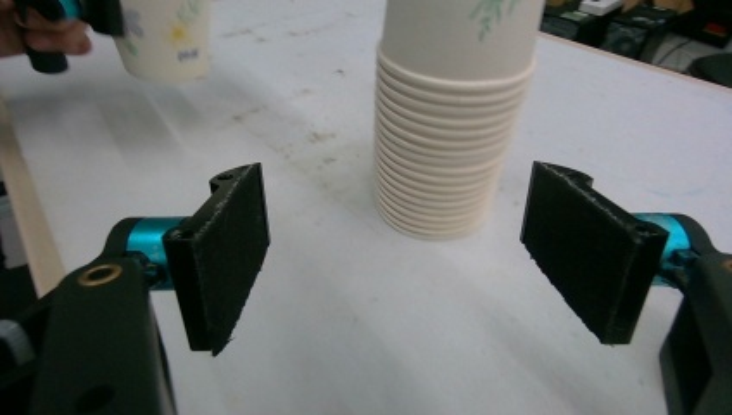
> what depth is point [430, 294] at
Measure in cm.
18.8 centimeters
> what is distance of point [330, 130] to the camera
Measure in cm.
29.3 centimeters
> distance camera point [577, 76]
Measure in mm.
365 millimeters
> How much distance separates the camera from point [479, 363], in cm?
16.3 centimeters
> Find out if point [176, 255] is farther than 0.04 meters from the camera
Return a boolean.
True
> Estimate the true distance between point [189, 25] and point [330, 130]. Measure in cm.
11.6 centimeters
